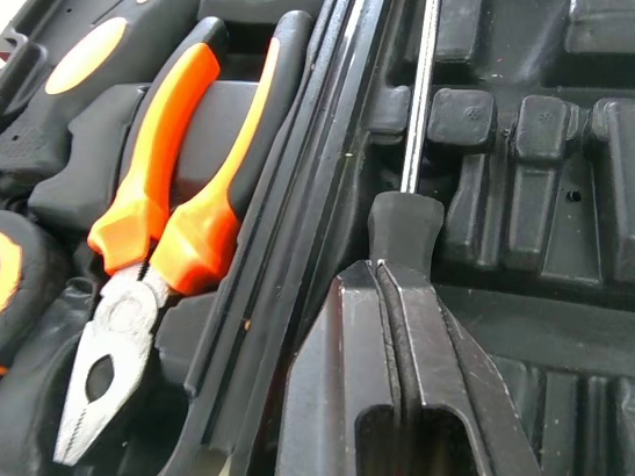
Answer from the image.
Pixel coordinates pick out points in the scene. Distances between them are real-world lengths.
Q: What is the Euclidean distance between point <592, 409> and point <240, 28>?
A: Approx. 15.6 cm.
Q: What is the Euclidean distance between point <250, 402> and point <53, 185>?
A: Approx. 9.8 cm.
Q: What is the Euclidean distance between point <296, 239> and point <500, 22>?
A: Approx. 9.4 cm.
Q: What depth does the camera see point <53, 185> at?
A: Approx. 14.5 cm.
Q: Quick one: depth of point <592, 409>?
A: Approx. 9.2 cm.
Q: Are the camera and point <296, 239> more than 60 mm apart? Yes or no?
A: Yes.
